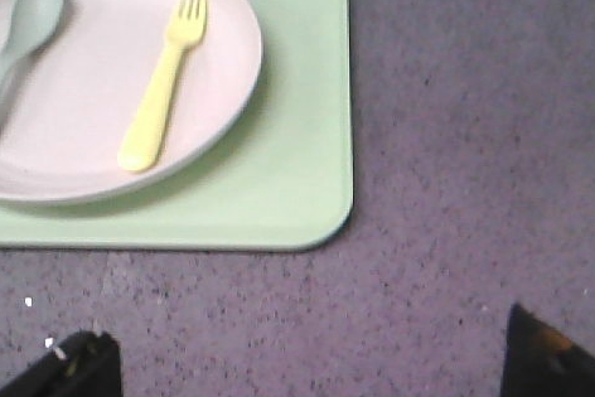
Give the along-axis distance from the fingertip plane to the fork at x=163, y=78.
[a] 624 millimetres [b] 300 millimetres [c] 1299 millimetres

[b] 300 millimetres

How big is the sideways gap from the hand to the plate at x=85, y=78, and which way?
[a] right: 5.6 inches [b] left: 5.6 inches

[b] left: 5.6 inches

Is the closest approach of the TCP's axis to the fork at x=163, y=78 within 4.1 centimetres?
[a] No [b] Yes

[a] No

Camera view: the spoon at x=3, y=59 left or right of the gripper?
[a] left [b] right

[a] left

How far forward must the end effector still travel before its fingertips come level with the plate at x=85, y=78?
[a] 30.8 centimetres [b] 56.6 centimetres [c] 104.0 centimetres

[a] 30.8 centimetres

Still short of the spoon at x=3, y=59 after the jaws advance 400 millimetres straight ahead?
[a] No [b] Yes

[a] No

